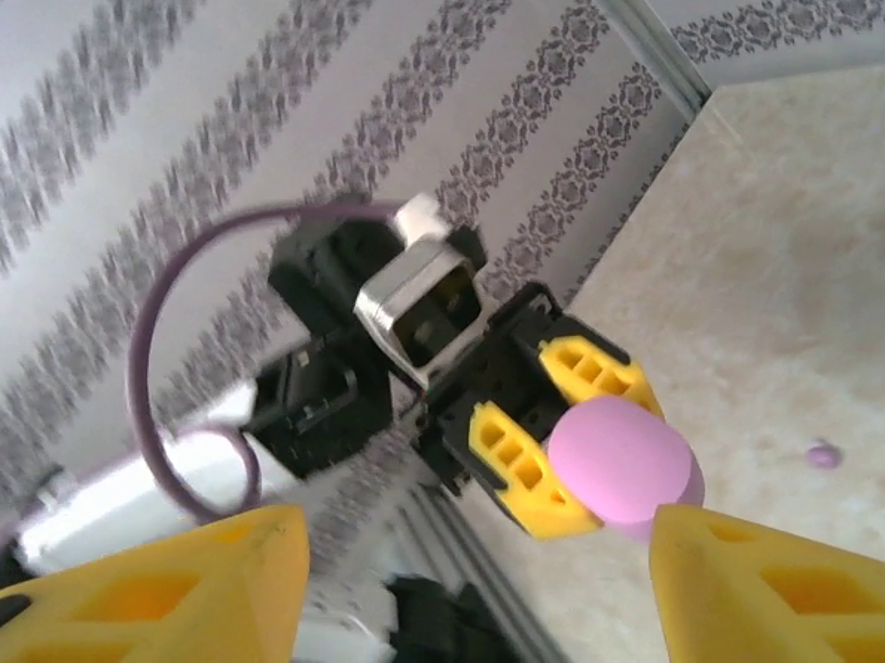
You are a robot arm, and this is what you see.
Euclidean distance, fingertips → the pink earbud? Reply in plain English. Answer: From the fingertips, the distance to the pink earbud comes to 11.9 cm.
